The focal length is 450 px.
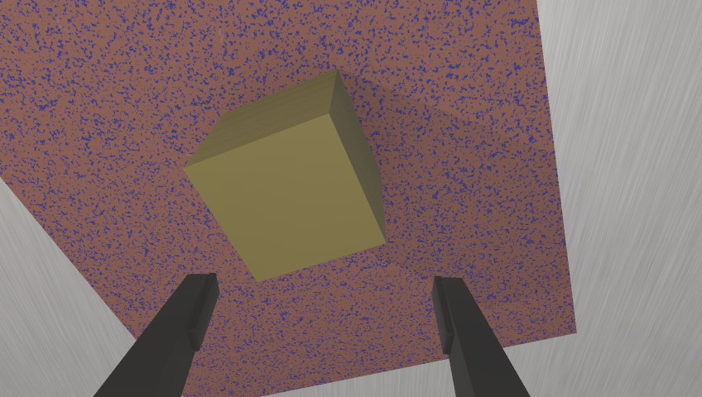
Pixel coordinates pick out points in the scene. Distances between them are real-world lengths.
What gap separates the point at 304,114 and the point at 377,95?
0.185 ft

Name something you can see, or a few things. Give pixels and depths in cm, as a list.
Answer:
- block [292,179]: 16.1 cm

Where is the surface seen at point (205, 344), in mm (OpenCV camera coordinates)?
(-95, 95, 291)

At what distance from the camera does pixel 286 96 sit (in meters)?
0.190

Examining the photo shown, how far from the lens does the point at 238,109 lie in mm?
204

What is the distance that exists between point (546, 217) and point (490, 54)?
3.70 inches

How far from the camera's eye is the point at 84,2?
186 mm

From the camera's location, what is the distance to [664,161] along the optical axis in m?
0.217

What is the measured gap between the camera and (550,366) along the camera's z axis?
294 mm

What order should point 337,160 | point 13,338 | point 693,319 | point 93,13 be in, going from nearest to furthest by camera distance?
point 337,160 < point 93,13 < point 693,319 < point 13,338

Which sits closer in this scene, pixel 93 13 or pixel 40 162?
pixel 93 13

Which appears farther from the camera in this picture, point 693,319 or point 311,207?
point 693,319

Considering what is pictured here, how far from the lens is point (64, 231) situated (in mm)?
247

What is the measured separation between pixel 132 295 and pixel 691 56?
0.313 meters

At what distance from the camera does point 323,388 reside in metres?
0.312

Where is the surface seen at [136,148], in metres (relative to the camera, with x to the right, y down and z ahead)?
(-0.106, -0.025, 0.220)

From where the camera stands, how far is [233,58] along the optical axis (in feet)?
0.644
